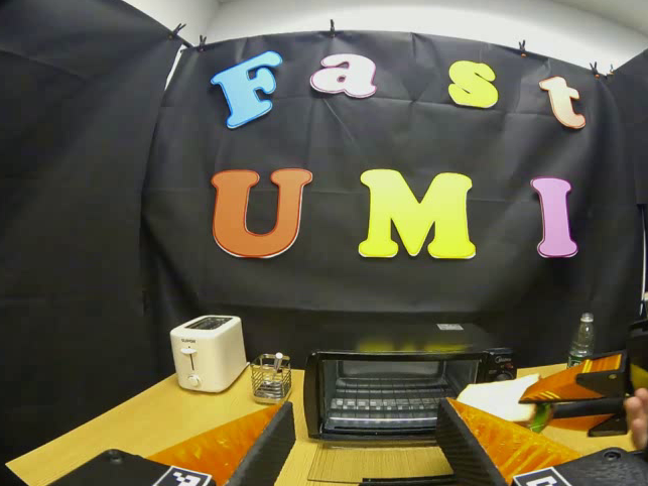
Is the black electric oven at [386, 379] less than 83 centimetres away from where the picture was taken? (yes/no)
yes

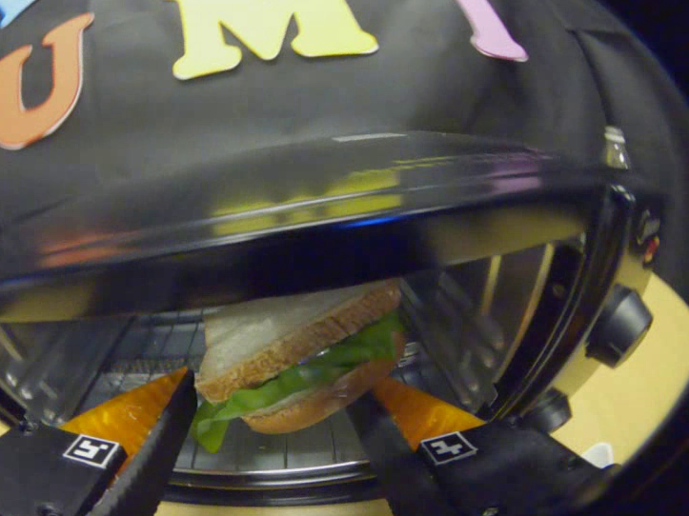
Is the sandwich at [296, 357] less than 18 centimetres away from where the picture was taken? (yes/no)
yes

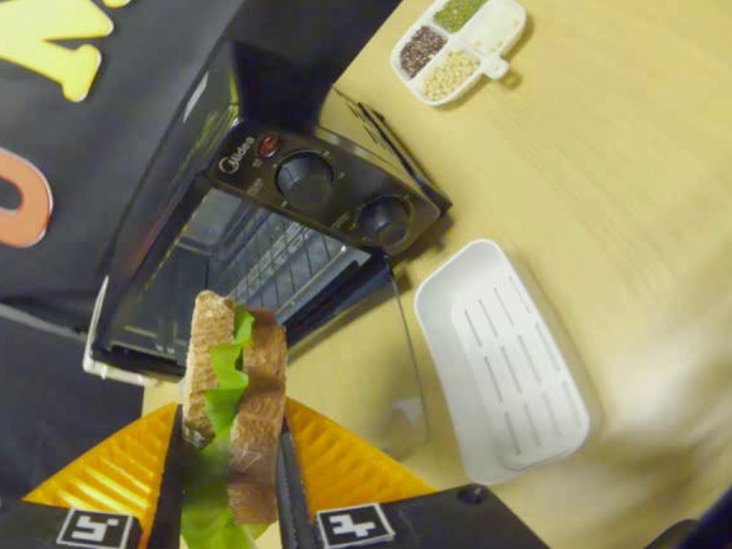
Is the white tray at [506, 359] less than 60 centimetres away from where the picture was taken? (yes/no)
yes

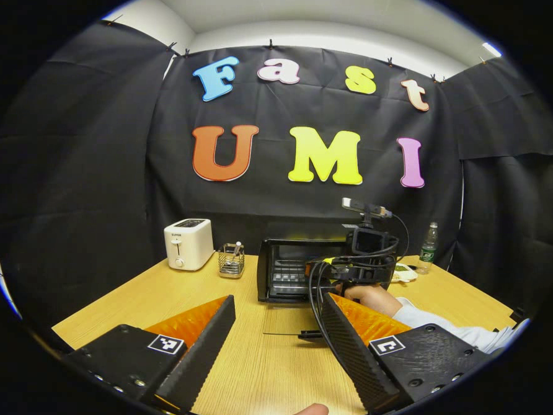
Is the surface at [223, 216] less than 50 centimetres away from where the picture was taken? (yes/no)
no

